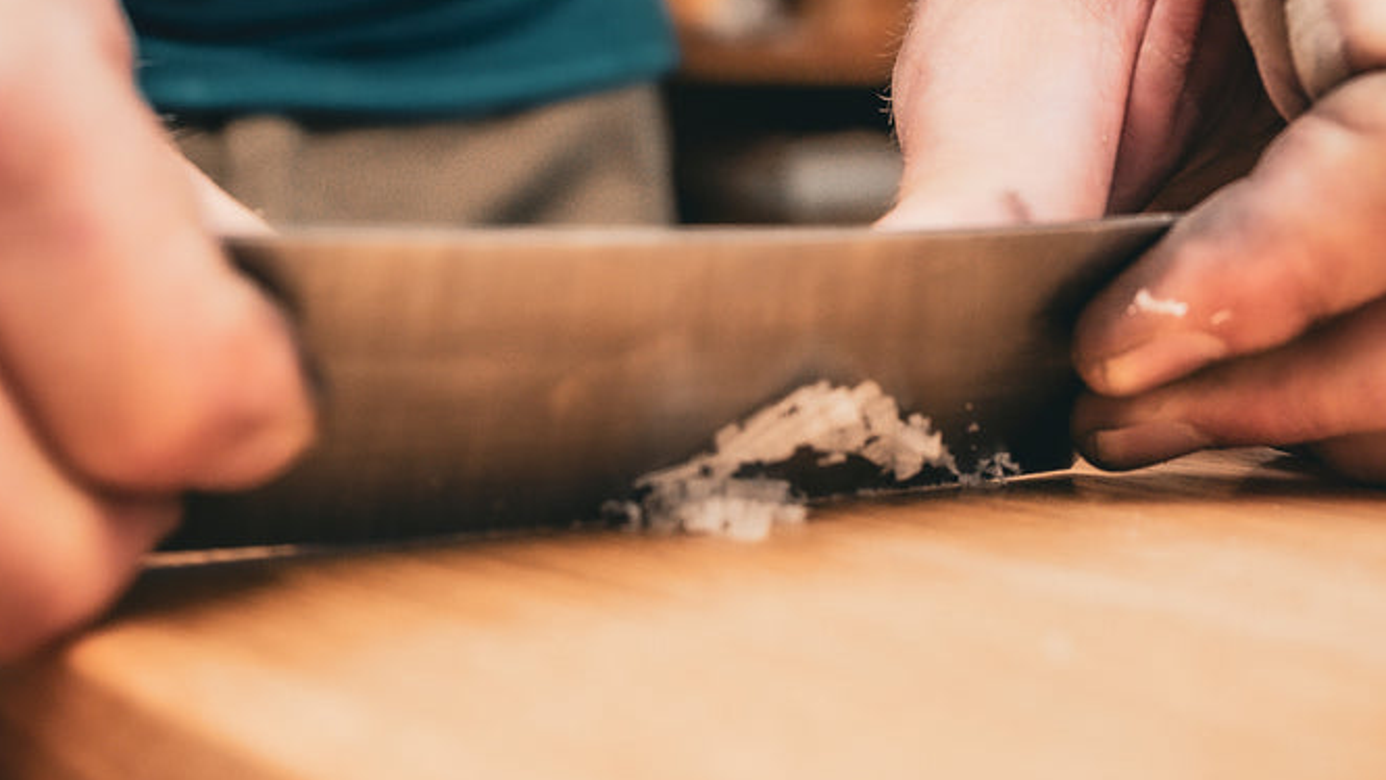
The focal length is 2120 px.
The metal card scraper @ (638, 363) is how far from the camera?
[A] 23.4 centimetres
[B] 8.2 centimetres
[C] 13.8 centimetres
A
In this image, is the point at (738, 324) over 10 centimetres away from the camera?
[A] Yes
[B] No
A
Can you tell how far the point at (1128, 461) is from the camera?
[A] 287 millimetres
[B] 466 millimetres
A
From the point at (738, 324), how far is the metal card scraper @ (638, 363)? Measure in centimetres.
1.2 centimetres
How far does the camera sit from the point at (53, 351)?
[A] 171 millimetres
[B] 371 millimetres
A
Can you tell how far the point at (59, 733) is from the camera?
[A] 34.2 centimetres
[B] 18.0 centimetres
B
